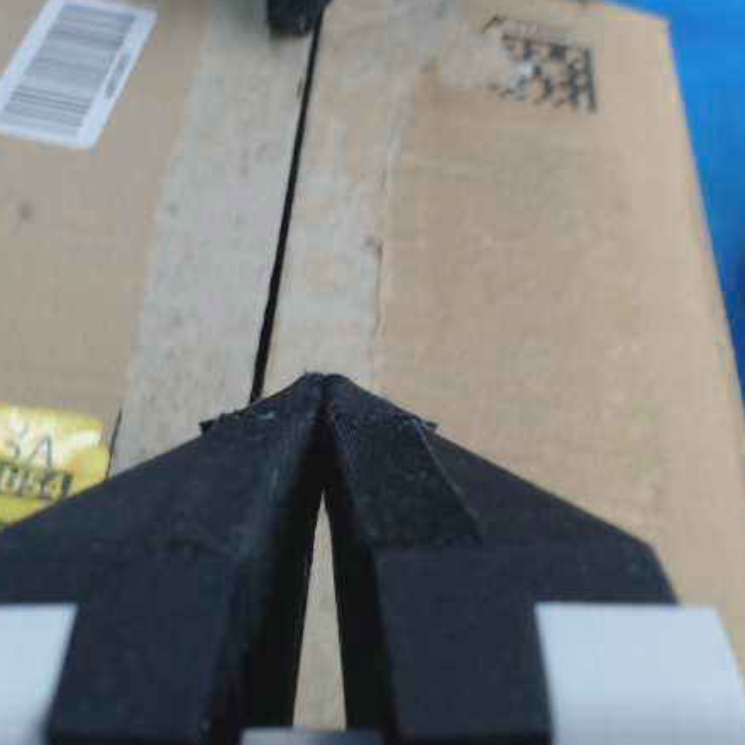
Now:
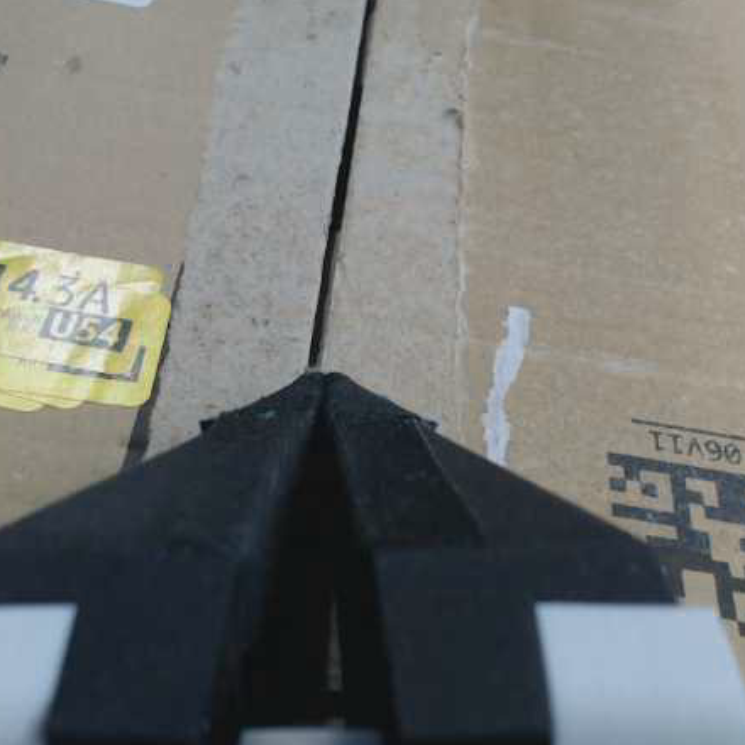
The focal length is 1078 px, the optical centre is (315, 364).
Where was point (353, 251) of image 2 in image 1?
hidden
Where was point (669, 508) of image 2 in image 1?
hidden
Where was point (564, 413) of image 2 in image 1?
hidden
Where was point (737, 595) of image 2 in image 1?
hidden
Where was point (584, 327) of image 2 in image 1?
hidden
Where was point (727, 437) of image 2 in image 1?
hidden
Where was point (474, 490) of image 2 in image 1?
on the gripper
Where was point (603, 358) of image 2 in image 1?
hidden
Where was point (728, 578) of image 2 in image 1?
hidden
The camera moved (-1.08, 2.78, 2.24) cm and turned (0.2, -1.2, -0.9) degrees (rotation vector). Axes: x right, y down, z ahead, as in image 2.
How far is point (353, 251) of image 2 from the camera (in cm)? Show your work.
Same point in image 1: hidden, so can't triangulate
Estimated depth ~ 18.6 cm
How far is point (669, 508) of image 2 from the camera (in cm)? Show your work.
Same point in image 1: hidden, so can't triangulate
Estimated depth ~ 17.0 cm
